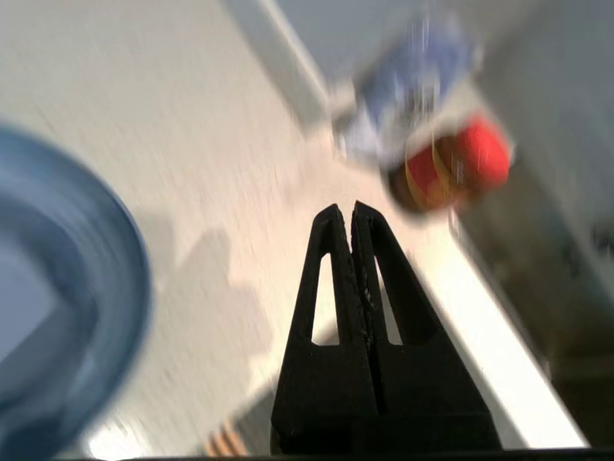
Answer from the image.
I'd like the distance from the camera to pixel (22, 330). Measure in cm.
23.6cm.
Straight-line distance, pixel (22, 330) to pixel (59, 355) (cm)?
2.5cm.
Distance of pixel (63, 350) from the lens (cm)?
24.2cm.
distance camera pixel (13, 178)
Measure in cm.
25.1cm.
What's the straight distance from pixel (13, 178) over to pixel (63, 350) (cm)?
10.7cm.
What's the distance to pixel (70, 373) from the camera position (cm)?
23.6cm.
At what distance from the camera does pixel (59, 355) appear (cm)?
24.0cm.
